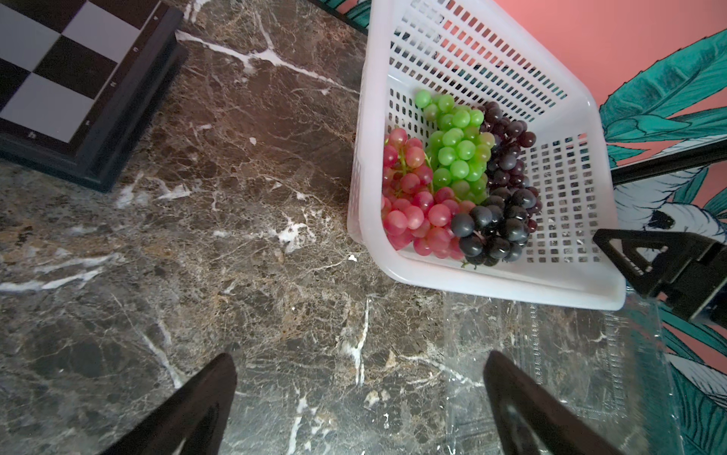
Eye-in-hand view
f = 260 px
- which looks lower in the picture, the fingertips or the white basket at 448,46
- In the picture, the fingertips appear lower than the white basket at 448,46.
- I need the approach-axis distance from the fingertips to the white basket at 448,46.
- Estimated 278 mm.
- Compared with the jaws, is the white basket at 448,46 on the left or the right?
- right
